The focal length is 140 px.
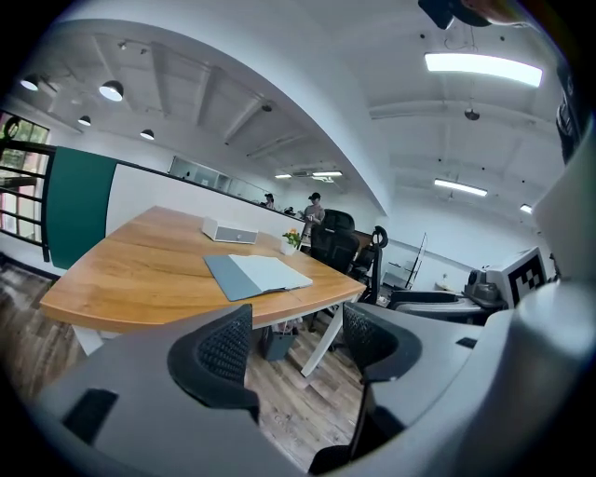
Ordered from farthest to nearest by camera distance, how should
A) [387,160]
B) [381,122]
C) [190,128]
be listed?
[190,128] → [387,160] → [381,122]

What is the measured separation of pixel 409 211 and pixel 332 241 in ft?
13.879

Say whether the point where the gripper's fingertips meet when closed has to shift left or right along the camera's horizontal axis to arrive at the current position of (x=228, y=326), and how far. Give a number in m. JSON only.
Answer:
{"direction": "left", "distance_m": 0.043}

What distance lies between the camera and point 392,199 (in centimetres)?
408.1

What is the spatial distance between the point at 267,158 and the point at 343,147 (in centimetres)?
476.7

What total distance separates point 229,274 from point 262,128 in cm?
496.7

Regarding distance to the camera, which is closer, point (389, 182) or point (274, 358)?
point (274, 358)

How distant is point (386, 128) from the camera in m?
2.275

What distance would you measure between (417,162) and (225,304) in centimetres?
455.3

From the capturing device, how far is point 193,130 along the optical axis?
367.7 centimetres

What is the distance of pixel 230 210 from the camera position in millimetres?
1098

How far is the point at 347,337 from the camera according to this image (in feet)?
0.258

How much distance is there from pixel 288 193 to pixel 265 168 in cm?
153.1

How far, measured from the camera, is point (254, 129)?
3.876 metres

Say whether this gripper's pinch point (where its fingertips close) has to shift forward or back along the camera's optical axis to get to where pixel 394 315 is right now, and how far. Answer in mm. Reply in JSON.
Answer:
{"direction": "back", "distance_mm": 51}

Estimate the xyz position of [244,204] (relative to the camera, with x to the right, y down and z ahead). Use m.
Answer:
(-0.466, -0.283, 1.162)

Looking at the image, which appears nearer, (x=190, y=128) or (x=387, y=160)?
(x=387, y=160)

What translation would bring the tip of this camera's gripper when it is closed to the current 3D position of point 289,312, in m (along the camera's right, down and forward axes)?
(-0.029, 0.122, 0.193)

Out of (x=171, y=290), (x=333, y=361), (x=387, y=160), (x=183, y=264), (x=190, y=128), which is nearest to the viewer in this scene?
(x=171, y=290)

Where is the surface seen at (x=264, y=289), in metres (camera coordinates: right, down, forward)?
(-0.082, 0.126, 0.322)

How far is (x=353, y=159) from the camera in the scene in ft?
6.919

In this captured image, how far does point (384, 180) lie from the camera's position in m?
3.267

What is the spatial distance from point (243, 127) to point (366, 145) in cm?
397.1

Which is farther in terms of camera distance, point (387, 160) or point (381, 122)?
point (387, 160)

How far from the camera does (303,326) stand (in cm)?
129.9

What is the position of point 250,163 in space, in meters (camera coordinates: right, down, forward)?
(-2.035, -3.184, 5.516)

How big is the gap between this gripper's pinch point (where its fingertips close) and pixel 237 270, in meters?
0.317
